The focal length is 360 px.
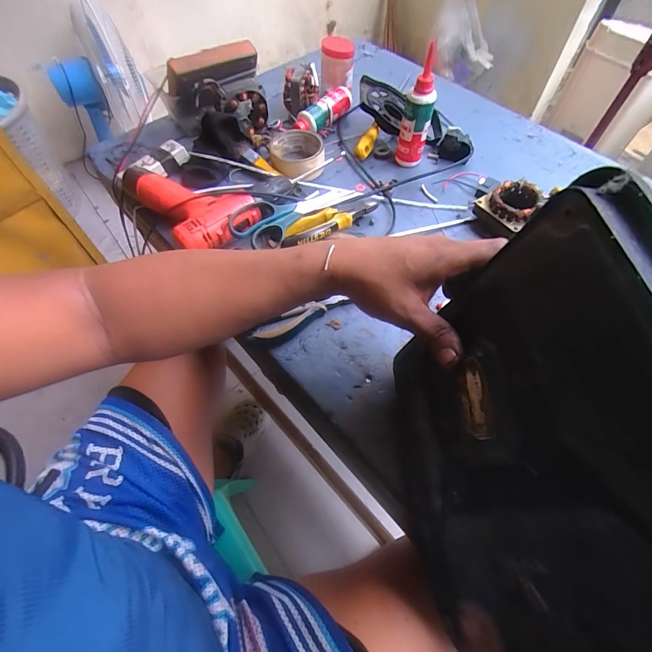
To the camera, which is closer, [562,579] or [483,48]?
[562,579]

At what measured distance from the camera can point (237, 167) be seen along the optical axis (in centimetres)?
57.9

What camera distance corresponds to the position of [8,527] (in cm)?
23.9

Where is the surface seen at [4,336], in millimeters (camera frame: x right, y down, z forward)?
(-230, 8, 259)

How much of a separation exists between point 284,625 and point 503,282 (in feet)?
1.345

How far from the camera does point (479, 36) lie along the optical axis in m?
1.674

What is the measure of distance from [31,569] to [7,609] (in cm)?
2.8

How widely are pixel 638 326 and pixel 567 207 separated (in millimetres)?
72

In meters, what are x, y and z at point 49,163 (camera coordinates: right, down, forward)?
(-1.044, -0.613, 1.367)

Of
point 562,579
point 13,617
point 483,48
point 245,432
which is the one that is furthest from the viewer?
point 483,48

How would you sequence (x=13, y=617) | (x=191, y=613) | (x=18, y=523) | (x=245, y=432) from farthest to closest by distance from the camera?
(x=245, y=432), (x=191, y=613), (x=18, y=523), (x=13, y=617)

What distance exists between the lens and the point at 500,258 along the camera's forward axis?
236 mm

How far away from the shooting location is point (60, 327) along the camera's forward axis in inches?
11.40

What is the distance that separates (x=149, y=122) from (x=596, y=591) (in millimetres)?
872

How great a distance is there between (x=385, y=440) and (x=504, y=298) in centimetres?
19.4

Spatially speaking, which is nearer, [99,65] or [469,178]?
[469,178]

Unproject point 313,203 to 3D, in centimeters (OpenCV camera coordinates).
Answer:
(-1.9, -17.8, 52.8)

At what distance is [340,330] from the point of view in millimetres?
443

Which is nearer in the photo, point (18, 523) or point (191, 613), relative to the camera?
point (18, 523)

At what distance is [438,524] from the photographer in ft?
0.944

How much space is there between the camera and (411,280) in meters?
0.276

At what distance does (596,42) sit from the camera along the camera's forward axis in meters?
1.590

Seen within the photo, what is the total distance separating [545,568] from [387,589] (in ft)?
0.900
